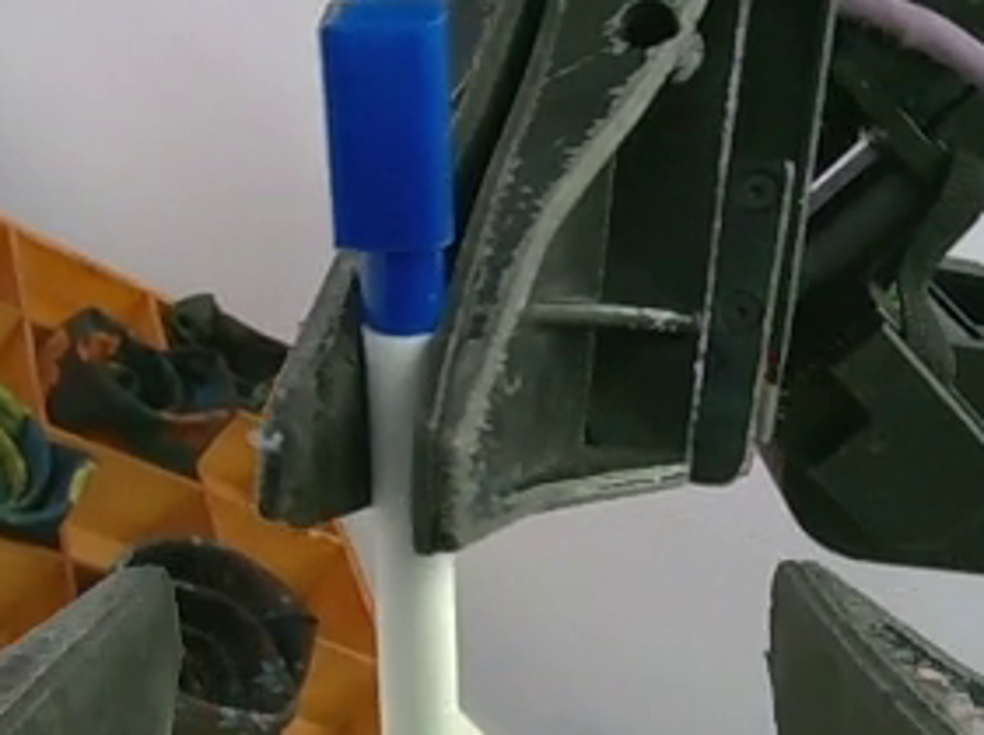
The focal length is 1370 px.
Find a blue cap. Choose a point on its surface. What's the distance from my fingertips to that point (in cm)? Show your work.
Where the fingertips would meet: at (468, 594), depth ≈ 14.9 cm
Blue cap: at (386, 124), depth ≈ 12.8 cm
Ahead = object depth − fingertip depth = 12.8 − 14.9 = -2.1 cm
Right of the fingertips ≈ -0.7 cm
Down from the fingertips ≈ -4.7 cm
Total distance = √(ahead² + right² + down²) = √((-2.1)² + (-0.7)² + (-4.7)²) = 5.2 cm
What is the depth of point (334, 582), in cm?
66.9
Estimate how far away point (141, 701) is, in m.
0.13
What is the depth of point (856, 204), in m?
0.29
